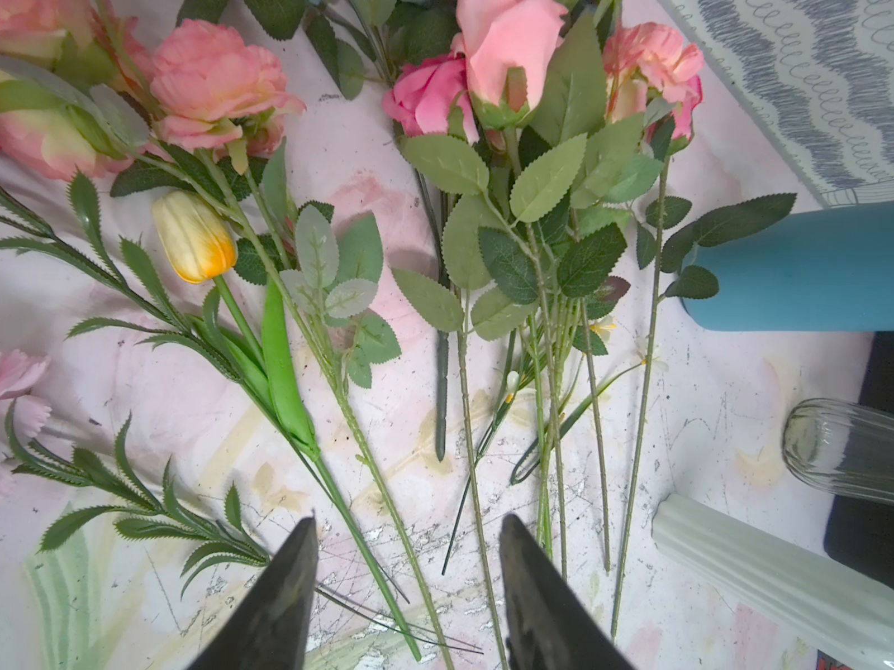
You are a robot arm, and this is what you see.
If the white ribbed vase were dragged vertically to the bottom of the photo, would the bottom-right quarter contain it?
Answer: yes
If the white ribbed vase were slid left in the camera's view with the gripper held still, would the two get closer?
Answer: yes
